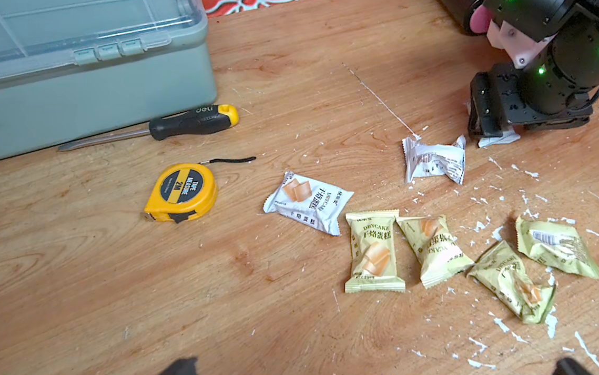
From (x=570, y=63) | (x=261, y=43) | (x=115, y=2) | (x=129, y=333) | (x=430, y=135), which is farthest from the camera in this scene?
(x=261, y=43)

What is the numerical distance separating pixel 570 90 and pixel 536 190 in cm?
11.8

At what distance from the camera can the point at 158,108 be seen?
1.507 ft

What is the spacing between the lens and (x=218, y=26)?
0.593m

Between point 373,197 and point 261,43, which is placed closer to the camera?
point 373,197

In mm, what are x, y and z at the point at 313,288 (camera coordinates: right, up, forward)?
(15, -86, 332)

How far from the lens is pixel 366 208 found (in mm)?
374

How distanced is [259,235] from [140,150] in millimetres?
183

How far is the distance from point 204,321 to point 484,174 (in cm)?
32.1

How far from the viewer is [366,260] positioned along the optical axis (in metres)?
0.318

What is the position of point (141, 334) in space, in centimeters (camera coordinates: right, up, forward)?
(-12.6, -11.4, 33.0)

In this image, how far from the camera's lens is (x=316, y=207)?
365 millimetres

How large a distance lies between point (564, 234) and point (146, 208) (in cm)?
41.3

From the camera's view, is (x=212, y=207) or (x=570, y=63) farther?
(x=212, y=207)

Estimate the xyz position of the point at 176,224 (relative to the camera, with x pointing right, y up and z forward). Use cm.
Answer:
(-11.8, -3.3, 38.9)

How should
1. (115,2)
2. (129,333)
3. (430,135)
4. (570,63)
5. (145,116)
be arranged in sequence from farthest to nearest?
(145,116) → (430,135) → (115,2) → (129,333) → (570,63)

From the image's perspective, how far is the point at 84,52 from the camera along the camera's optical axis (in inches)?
14.66

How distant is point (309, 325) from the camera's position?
1.030ft

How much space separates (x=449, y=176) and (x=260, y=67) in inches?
11.98

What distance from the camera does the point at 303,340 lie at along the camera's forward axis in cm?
30.8

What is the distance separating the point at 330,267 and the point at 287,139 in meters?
0.165

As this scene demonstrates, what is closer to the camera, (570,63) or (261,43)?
(570,63)

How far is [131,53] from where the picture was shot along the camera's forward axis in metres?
0.380
